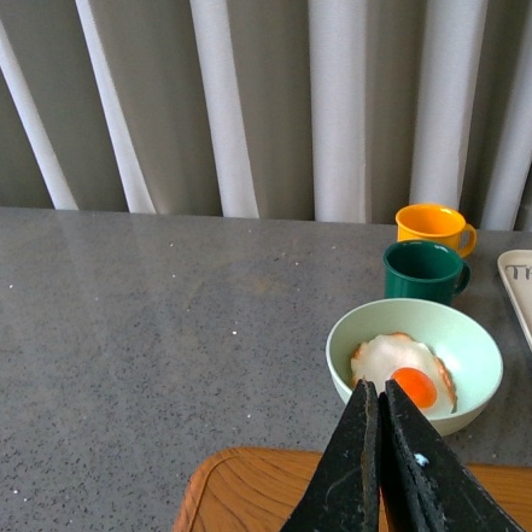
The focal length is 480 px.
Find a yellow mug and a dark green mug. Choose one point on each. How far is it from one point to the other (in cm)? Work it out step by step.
Yellow mug: pixel (440, 223), depth ≈ 55.7 cm
Dark green mug: pixel (424, 269), depth ≈ 48.8 cm
Gap in the image plane ≈ 6.6 cm
Depth gap = 55.7 - 48.8 = 6.9 cm
Total distance = √(gap in the image plane² + depth gap²) = √(6.6² + 6.9²) = 9.5 cm
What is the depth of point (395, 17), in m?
0.52
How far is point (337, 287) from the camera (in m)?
0.53
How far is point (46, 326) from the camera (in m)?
0.48
